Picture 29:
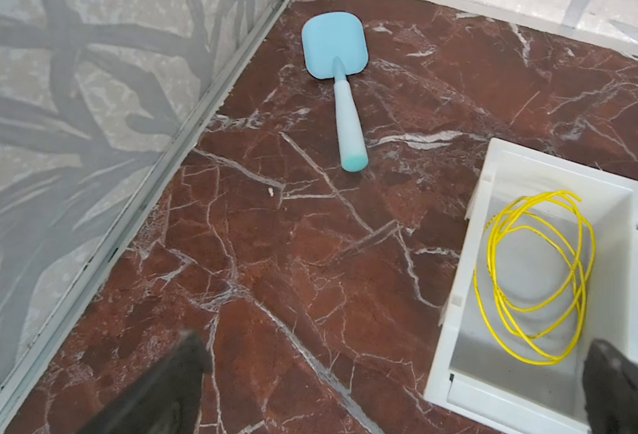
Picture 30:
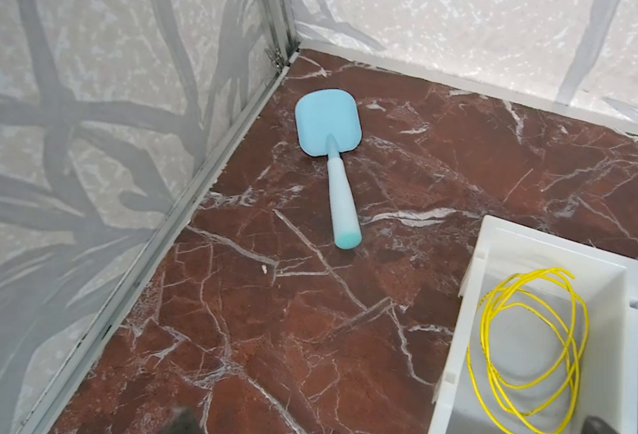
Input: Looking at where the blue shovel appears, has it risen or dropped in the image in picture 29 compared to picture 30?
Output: risen
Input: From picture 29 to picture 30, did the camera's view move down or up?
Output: up
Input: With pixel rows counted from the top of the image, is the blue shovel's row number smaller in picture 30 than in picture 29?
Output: no
